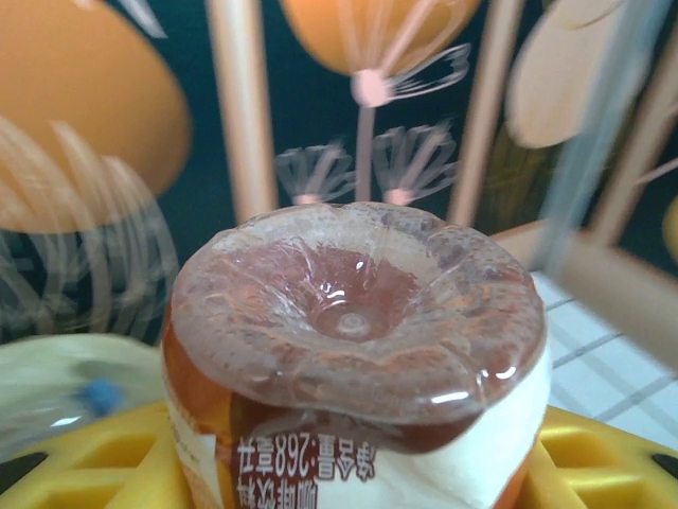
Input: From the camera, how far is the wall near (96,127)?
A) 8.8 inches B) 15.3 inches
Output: B) 15.3 inches
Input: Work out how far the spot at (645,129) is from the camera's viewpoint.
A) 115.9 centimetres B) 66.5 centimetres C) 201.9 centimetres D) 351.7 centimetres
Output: B) 66.5 centimetres
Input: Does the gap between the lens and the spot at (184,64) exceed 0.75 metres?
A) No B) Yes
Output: A) No
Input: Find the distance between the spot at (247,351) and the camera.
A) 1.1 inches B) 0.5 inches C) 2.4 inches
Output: C) 2.4 inches
